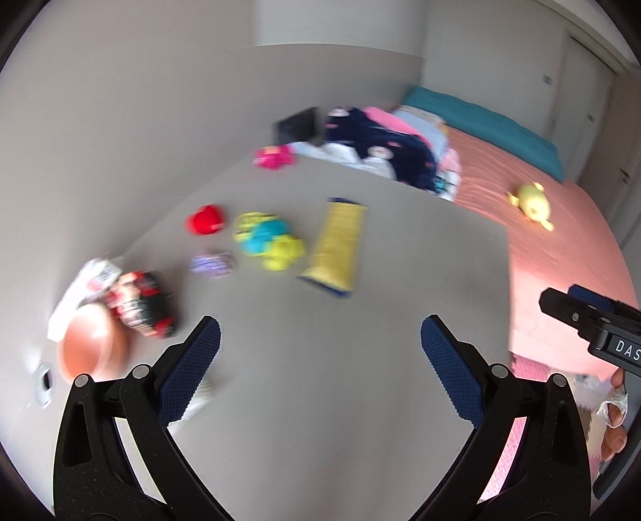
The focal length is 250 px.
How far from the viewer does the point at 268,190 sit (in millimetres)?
367

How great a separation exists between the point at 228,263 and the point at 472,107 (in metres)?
2.04

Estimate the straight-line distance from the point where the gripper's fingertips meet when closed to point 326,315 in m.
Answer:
0.11

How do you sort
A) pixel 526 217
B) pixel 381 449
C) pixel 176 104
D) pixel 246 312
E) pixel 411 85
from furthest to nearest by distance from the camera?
pixel 411 85, pixel 526 217, pixel 176 104, pixel 246 312, pixel 381 449

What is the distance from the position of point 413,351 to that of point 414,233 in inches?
6.38

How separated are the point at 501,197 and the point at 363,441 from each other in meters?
1.16

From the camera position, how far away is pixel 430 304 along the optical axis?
0.24 metres

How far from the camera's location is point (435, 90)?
2.06 m

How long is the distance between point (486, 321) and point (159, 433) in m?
0.29

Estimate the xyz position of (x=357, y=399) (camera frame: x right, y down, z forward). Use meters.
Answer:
(0.030, 0.120, 0.183)

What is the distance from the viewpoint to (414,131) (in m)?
0.59

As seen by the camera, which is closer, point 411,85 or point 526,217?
point 526,217

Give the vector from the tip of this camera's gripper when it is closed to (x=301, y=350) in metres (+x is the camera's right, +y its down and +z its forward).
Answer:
(-0.019, 0.049, 0.081)

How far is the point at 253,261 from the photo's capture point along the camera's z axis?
0.28 metres

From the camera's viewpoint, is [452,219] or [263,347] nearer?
[263,347]

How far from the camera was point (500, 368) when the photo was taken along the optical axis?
2.41 inches

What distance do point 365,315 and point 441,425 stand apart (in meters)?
0.13

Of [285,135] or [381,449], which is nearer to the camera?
[381,449]

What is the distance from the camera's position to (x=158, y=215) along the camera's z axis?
0.32m

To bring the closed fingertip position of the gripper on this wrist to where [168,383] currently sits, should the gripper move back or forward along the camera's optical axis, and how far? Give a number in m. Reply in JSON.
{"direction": "back", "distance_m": 0.070}

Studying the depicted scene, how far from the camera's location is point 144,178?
270mm

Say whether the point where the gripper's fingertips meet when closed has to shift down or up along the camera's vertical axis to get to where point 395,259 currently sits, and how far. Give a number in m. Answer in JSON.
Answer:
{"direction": "up", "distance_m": 0.031}

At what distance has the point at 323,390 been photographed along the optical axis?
18.8cm

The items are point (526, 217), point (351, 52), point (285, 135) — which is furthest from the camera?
point (526, 217)

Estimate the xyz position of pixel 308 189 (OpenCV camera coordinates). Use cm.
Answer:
(-2.2, -10.3, 37.0)

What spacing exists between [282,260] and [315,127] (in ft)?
1.64

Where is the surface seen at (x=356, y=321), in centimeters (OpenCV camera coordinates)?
(3.3, 6.2, 23.2)
